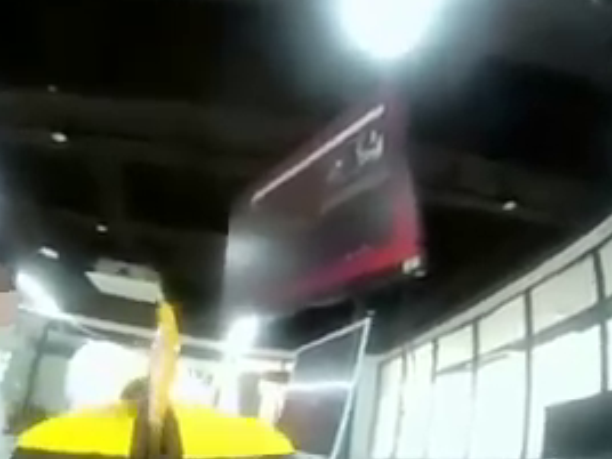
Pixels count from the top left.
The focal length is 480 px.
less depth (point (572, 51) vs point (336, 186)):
point (336, 186)
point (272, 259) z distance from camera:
1.14 m
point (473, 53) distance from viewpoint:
2.53 m
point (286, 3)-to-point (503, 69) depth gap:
0.45 m
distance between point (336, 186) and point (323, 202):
0.05 m
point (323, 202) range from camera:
1.02 m
